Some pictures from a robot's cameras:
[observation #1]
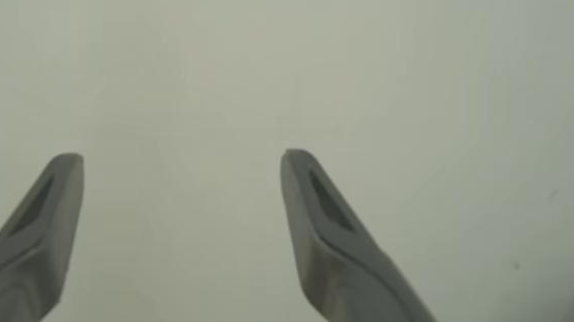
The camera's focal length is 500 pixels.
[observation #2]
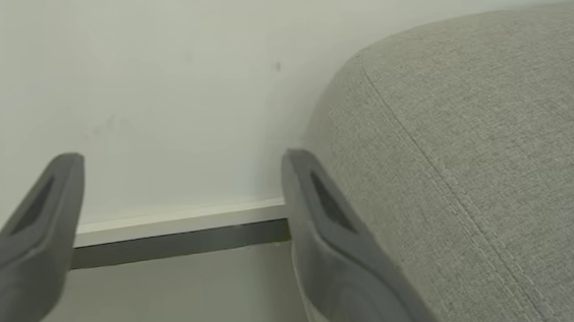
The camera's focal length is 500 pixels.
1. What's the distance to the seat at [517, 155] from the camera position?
24.1cm
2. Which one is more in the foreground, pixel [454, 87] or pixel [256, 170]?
Pixel [454, 87]
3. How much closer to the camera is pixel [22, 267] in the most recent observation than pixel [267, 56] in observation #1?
45.9cm
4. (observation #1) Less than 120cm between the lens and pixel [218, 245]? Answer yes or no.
Yes
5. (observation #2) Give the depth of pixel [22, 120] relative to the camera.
44.7cm
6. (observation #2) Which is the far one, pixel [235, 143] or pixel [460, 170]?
Pixel [235, 143]
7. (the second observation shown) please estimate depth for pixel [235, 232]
58.8cm
